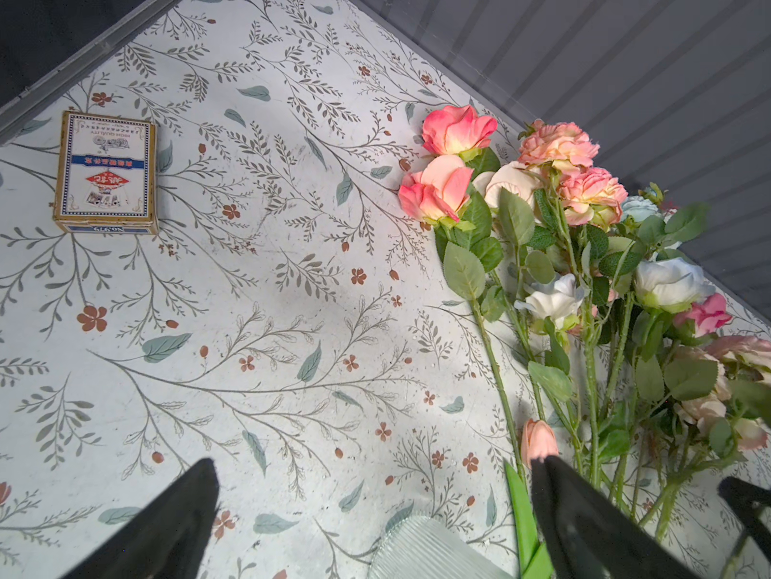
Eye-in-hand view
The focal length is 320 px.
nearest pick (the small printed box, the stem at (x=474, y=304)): small printed box
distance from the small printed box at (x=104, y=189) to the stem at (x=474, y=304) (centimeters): 33.6
